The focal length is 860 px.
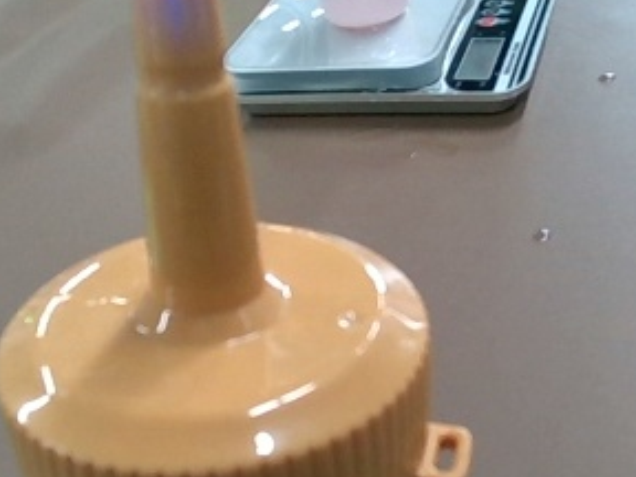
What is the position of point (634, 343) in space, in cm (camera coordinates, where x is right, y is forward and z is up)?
(13.4, 35.7, -4.5)

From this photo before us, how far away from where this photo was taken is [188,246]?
92 millimetres

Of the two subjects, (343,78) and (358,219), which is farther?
(343,78)

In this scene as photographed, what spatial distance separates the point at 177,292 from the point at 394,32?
0.49m

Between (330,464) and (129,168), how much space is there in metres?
0.50

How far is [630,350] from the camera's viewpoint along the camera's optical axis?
1.162 feet

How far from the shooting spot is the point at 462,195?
46.6 cm

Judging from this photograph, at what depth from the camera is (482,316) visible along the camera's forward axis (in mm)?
388

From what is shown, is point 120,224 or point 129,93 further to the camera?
point 129,93

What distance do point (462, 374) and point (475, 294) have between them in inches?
2.02

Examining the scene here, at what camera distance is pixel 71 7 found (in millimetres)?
825

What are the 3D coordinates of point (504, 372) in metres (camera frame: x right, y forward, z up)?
(0.079, 0.358, -0.057)

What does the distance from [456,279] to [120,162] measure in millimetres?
260

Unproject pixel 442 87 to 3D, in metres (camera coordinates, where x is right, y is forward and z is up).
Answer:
(0.075, 0.523, 0.089)

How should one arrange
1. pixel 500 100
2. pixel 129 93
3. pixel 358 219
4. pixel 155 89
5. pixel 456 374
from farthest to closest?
pixel 129 93 > pixel 500 100 > pixel 358 219 > pixel 456 374 > pixel 155 89

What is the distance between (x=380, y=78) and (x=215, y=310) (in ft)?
1.48

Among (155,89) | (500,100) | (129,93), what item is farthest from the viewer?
(129,93)

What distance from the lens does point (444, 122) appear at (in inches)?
20.90

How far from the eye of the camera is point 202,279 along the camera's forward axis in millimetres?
93

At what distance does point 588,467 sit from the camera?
1.021ft

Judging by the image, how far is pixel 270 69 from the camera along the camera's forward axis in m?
0.55

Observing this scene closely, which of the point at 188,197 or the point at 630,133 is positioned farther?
the point at 630,133

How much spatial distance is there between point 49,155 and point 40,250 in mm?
115
